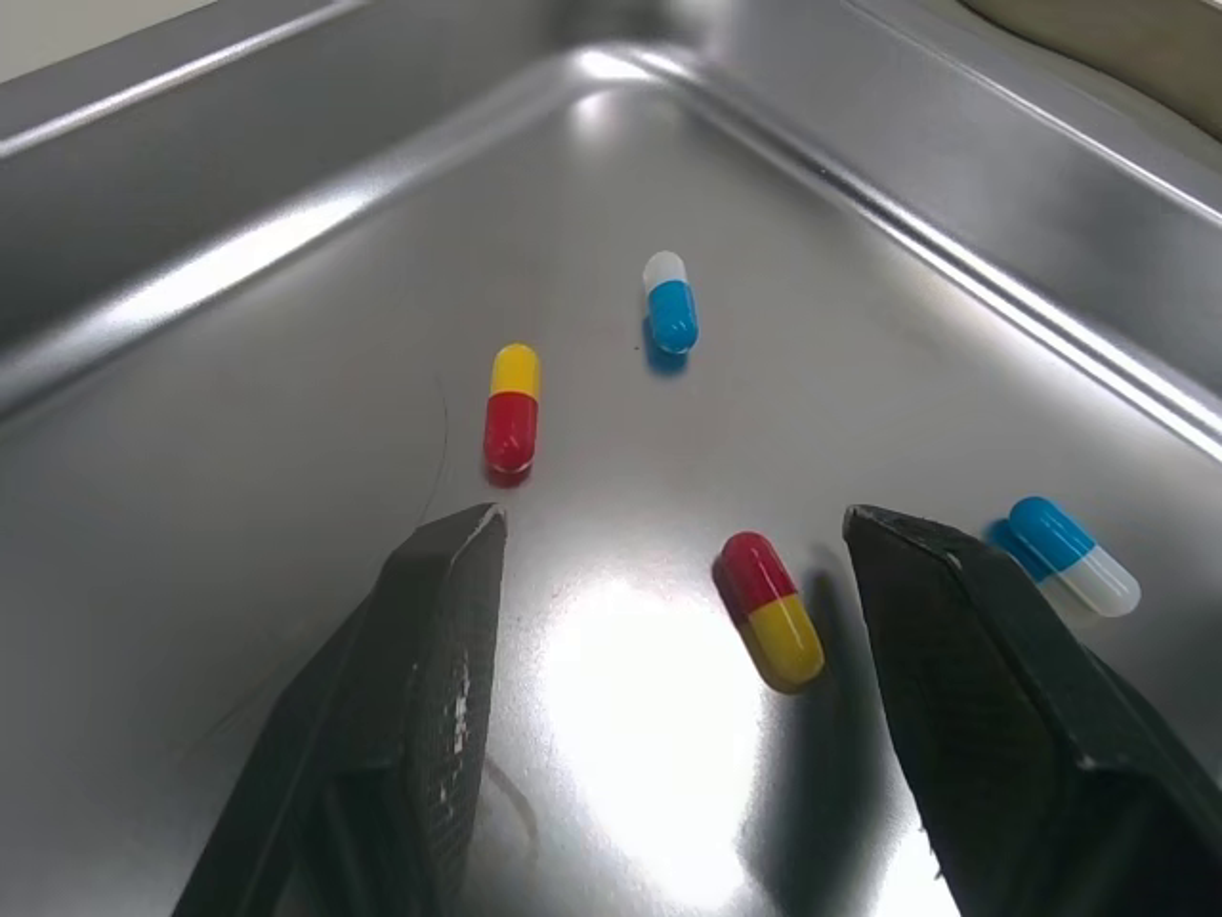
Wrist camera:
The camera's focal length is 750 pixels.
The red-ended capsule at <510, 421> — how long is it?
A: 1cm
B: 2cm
B
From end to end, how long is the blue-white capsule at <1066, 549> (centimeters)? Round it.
2cm
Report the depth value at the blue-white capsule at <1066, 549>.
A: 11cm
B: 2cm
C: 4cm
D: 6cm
A
